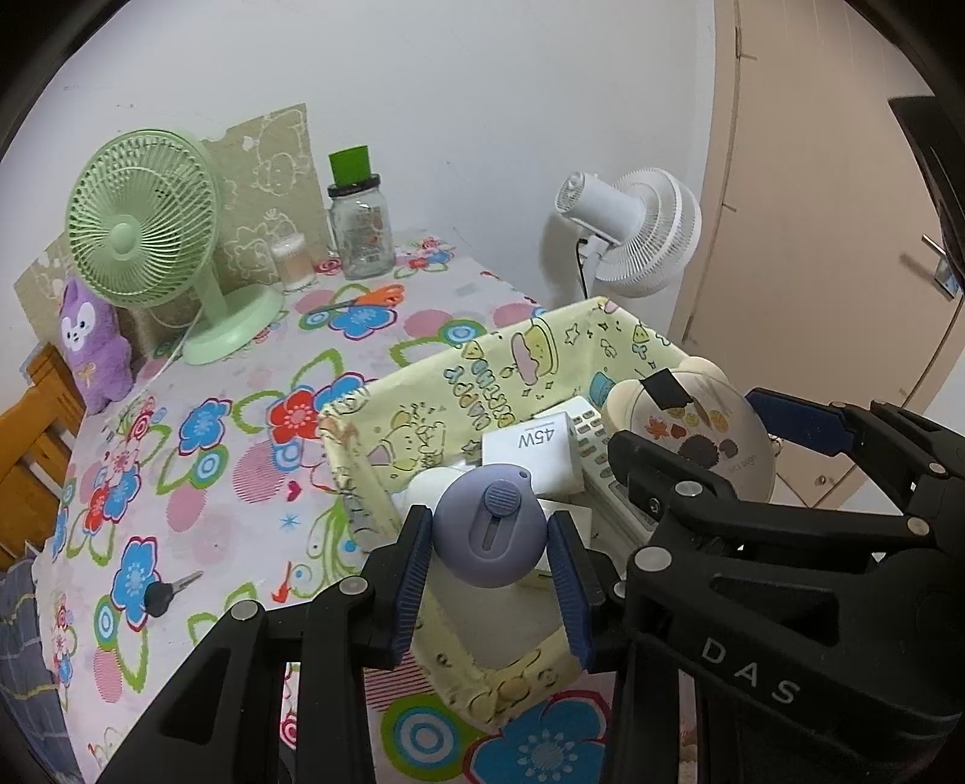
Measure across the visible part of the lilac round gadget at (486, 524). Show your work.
Actual span ~ 4.0 cm
Edge pixels: (467, 472), (509, 583)
Span in pixels = sqrt((509 - 467)**2 + (583 - 472)**2) = 119 px
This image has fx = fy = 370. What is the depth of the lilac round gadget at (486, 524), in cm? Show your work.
Depth = focal length * actual span / span in pixels = 370 * 4.0 / 119 = 12.4 cm
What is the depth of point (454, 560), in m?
0.112
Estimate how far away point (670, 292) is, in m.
1.096
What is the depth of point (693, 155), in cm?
74.9
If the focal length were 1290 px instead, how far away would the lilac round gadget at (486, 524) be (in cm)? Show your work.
Depth = focal length * actual span / span in pixels = 1290 * 4.0 / 119 = 43.4 cm
